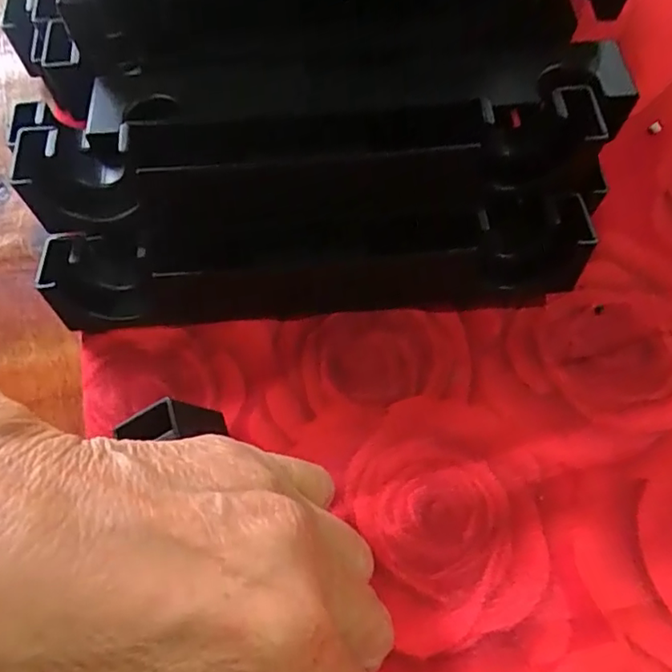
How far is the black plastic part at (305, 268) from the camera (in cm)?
22.1
